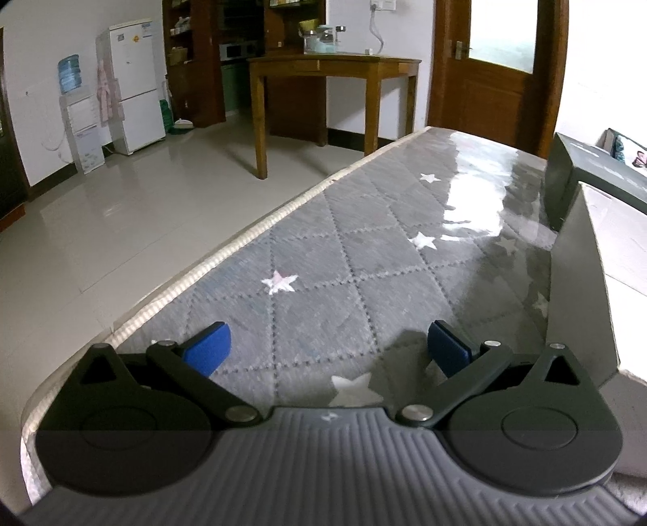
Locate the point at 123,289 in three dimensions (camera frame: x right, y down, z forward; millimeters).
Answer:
(-896, 158, 1082)

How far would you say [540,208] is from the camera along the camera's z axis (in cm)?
27.4

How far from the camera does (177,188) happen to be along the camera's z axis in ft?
5.964

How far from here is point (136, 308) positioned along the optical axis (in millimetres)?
167

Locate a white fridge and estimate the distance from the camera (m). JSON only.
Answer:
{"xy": [132, 84], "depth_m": 2.176}

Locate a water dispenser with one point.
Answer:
(79, 121)

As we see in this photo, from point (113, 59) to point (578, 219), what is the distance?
335.0 centimetres

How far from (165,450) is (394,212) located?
242 millimetres

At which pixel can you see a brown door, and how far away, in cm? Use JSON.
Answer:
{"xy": [493, 73], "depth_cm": 158.8}

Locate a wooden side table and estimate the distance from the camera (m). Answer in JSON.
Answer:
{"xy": [343, 68], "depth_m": 1.199}

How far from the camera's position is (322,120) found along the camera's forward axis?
2.245 m

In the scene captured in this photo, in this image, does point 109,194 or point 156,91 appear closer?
point 109,194

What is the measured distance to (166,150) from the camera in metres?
2.493

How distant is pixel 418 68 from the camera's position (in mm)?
1653

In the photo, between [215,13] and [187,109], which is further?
[187,109]

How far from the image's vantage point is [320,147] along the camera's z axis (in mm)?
2342

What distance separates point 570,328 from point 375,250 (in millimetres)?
141

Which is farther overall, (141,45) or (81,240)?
(141,45)

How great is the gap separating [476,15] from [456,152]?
200.0 cm

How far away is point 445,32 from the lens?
142.5 centimetres

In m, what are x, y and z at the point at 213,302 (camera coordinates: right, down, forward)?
(-0.071, 0.030, 0.174)
